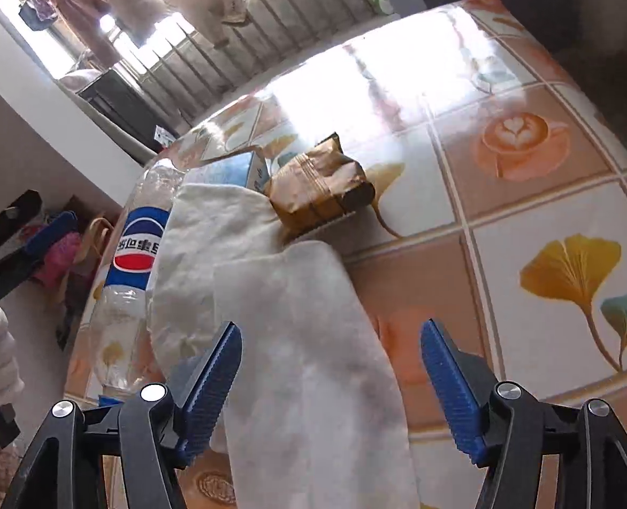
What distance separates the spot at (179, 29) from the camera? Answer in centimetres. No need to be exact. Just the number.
179
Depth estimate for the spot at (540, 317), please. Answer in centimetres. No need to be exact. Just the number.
11
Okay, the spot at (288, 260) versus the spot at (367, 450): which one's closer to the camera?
spot at (367, 450)
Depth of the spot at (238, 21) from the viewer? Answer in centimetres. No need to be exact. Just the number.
175
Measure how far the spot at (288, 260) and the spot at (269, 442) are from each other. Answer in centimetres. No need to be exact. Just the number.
10
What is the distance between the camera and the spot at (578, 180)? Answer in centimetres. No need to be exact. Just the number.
13
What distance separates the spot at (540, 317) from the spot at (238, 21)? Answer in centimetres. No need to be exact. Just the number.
236
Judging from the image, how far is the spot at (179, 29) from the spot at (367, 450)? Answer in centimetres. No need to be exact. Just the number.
257
